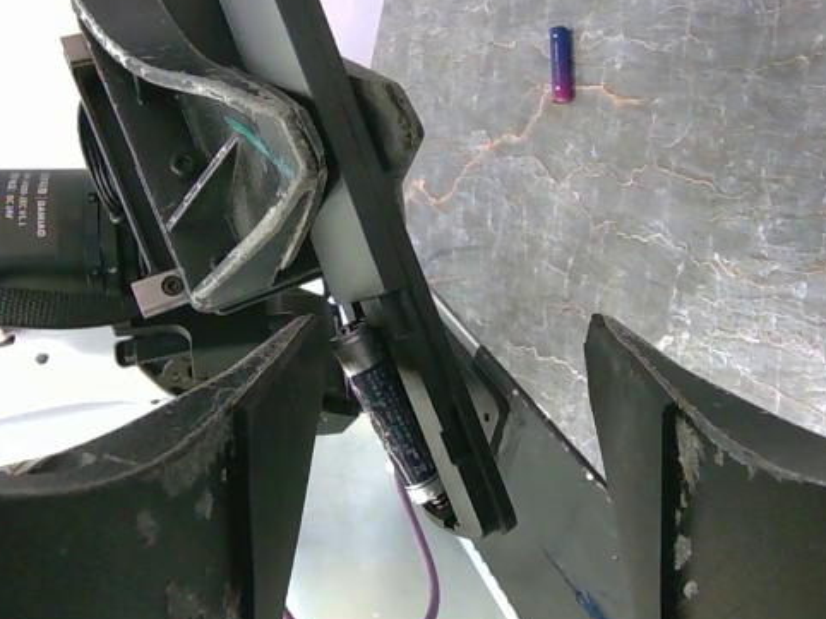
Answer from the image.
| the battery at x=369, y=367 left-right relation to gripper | Left |
